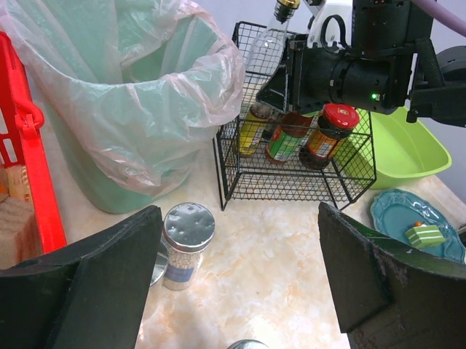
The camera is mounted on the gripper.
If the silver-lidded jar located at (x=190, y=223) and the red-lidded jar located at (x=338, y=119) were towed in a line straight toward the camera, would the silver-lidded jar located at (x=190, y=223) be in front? yes
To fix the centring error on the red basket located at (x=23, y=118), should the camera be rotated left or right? left
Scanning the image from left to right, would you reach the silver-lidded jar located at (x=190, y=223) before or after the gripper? before
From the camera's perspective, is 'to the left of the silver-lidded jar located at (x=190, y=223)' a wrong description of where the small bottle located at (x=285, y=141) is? yes
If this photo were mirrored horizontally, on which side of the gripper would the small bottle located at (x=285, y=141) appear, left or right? left
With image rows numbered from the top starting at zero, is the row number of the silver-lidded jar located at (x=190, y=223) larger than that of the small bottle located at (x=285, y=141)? yes
